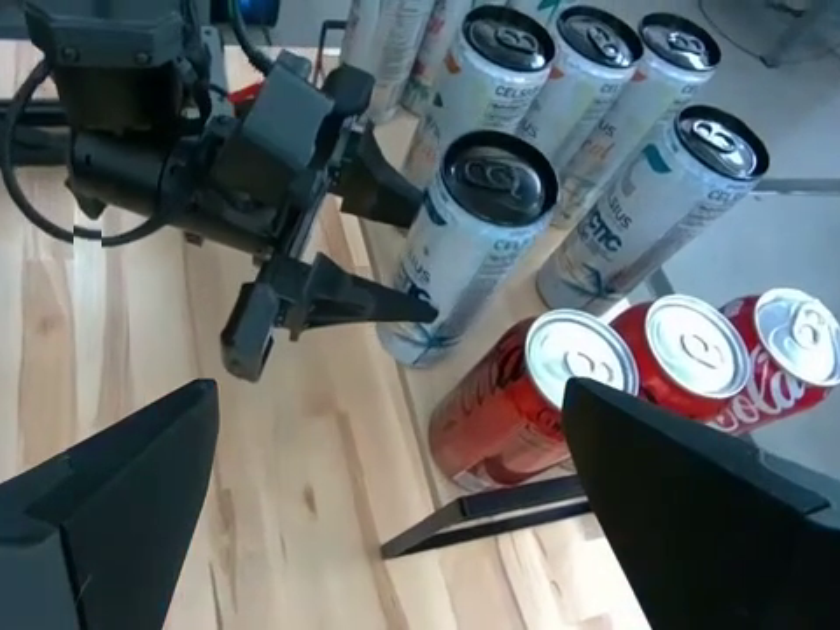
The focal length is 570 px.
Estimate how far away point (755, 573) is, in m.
0.064
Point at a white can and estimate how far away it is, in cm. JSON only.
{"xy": [678, 63], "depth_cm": 33.4}
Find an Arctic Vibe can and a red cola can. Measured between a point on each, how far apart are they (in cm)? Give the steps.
Arctic Vibe can: pixel (480, 224), depth ≈ 24.8 cm
Red cola can: pixel (496, 434), depth ≈ 27.3 cm
Gap in the image plane ≈ 9.8 cm
Depth gap = 27.3 - 24.8 = 2.5 cm
Total distance = √(gap in the image plane² + depth gap²) = √(9.8² + 2.5²) = 10.1 cm
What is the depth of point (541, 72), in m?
0.302
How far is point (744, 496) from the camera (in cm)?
6.5
